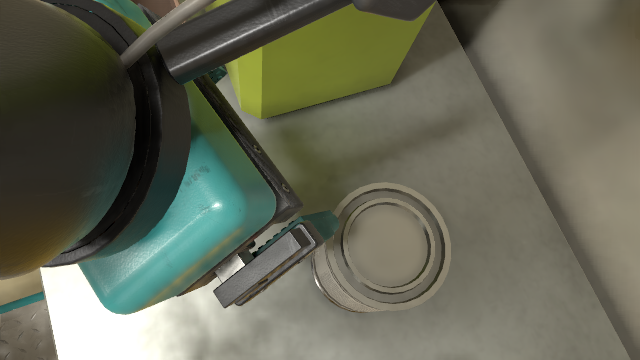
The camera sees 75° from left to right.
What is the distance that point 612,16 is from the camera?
12.21 inches

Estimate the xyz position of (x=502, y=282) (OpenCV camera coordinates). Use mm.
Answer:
(164, 92, 378)

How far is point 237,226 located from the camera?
111mm

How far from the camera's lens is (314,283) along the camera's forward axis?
13.99 inches

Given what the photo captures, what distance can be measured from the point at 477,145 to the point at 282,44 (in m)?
0.234

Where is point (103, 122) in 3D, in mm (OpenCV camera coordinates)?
(-40, -11, 77)

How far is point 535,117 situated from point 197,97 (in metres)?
0.373

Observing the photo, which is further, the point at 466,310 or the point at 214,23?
the point at 466,310

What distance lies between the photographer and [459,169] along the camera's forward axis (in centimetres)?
40.9

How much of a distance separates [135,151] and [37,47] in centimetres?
2.9

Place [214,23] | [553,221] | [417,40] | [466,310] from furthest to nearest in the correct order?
[417,40] > [553,221] > [466,310] > [214,23]

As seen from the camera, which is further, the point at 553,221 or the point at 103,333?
the point at 553,221

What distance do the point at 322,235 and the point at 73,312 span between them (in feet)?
0.838

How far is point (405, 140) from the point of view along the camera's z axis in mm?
410

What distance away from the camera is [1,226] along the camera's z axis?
0.064 m

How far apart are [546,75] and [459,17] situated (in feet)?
0.433

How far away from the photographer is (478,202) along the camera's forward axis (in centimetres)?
40.0

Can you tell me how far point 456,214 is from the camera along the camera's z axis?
393 mm

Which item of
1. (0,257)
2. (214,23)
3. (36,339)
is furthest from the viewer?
(36,339)

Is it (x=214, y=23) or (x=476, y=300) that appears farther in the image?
(x=476, y=300)

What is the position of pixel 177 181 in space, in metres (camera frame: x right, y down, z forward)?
(-0.036, 0.000, 0.107)

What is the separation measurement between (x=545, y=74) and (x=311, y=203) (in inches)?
9.57

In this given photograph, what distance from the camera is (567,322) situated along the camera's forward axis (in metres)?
0.375
